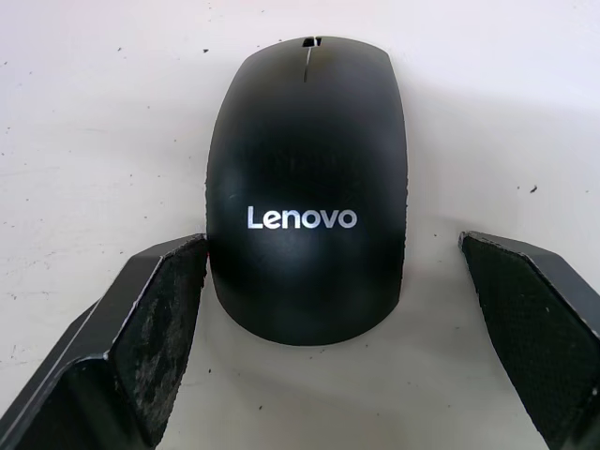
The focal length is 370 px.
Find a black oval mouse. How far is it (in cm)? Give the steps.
Pixel: (307, 175)
Edges: (206, 190), (406, 190)
Apparent size = 406 − 206 = 200 px
True size ≈ 5.3 cm
Distance = focal length × true size / apparent size = 370 × 5.3 / 200 = 9.8 cm
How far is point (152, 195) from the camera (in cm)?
11.7
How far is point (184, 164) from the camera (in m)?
0.121
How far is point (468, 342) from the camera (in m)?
0.092
